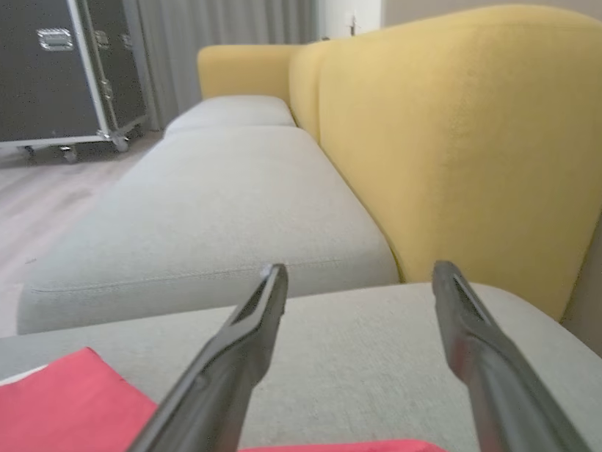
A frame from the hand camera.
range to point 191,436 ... 6 centimeters
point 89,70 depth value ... 222 centimeters
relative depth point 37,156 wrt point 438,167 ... 214 centimeters
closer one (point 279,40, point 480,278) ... point 480,278
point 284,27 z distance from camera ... 321 centimeters
